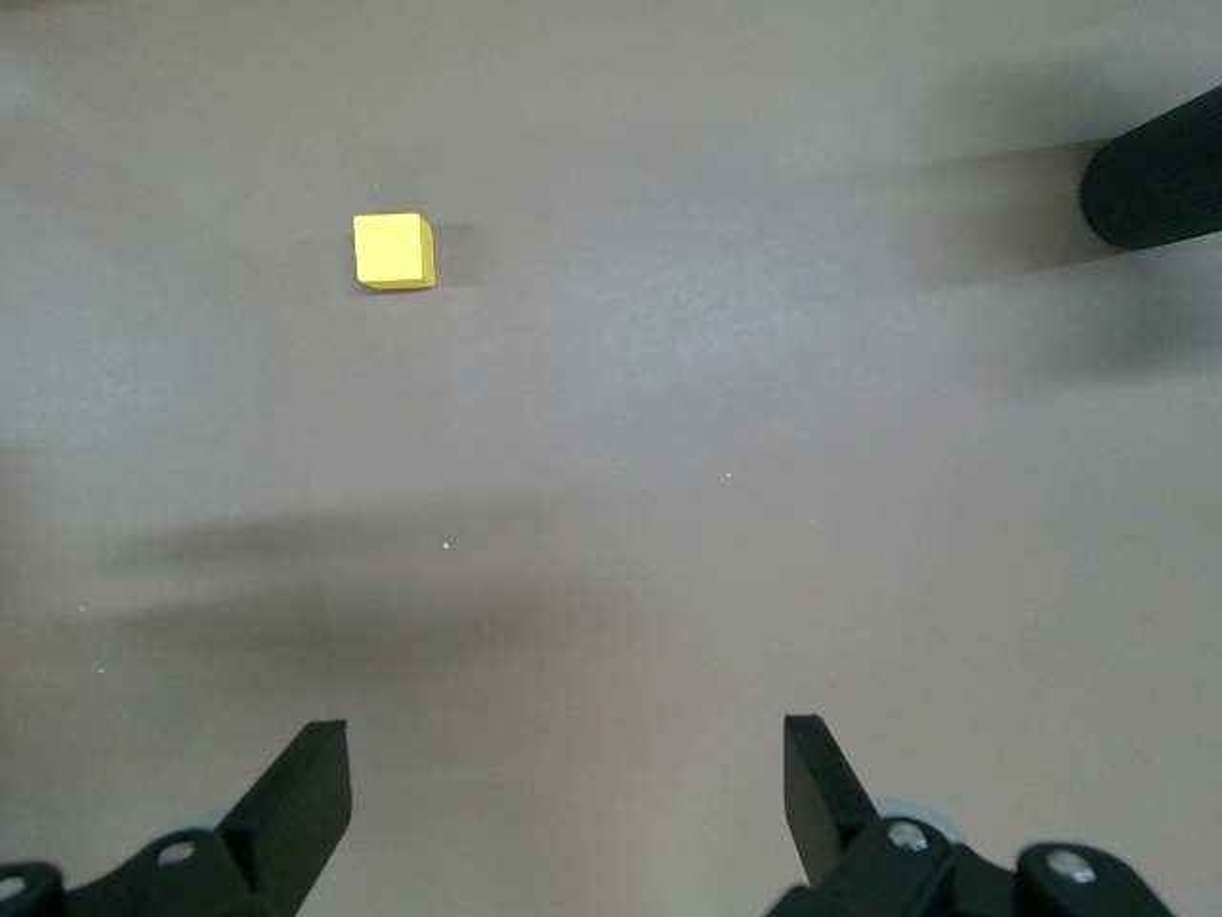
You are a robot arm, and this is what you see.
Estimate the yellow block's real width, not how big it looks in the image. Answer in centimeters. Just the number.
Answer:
5.9
